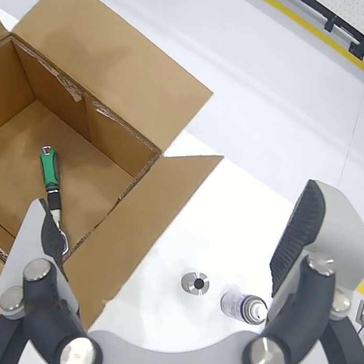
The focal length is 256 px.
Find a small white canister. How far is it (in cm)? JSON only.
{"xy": [242, 304], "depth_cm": 40.8}
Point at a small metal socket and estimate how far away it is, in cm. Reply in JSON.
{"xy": [198, 283], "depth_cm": 42.9}
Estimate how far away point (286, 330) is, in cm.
6.2
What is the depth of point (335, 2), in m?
1.800
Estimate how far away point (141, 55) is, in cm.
37.8
